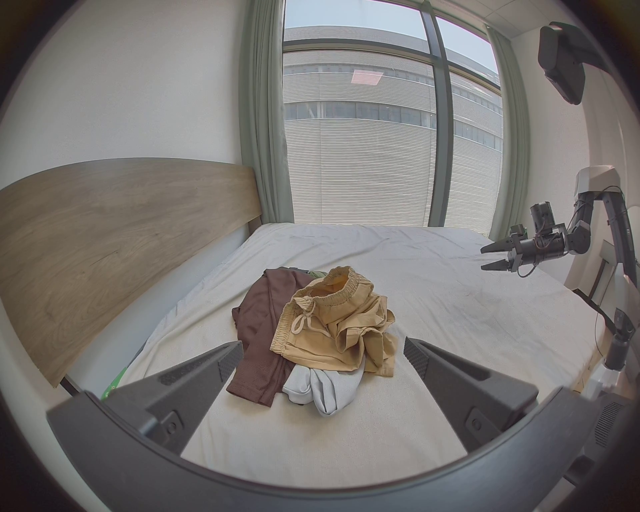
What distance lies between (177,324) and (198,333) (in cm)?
8.4

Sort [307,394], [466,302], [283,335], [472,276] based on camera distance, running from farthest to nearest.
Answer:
[472,276] > [466,302] > [283,335] > [307,394]

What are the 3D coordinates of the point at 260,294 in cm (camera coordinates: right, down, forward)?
(-16.7, 10.8, 46.7)

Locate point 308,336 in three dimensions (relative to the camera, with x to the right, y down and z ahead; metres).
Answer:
(-0.024, 0.170, 0.347)

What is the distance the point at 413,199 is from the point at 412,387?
1.535 m

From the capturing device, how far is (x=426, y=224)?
1.487 meters

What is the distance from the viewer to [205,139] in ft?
2.311

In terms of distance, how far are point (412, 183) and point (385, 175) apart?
267mm

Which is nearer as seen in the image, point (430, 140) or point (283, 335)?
point (283, 335)

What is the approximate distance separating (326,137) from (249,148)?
2.044 ft

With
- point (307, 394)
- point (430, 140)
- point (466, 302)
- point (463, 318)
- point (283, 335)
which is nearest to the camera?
point (307, 394)

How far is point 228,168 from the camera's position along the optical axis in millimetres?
867

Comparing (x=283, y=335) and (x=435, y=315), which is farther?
(x=435, y=315)

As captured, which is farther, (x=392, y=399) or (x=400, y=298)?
(x=400, y=298)

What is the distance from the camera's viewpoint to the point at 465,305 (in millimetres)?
455

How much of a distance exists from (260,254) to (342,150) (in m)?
1.082

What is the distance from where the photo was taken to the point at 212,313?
17.36 inches

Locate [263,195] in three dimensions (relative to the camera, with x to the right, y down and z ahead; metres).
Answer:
(-0.448, -0.484, 1.293)

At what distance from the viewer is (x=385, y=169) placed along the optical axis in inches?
52.18

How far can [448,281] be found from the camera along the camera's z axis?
585mm

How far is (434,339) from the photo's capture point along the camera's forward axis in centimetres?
36.5

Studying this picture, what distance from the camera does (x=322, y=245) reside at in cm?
92.5

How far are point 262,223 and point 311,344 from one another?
126.2 centimetres
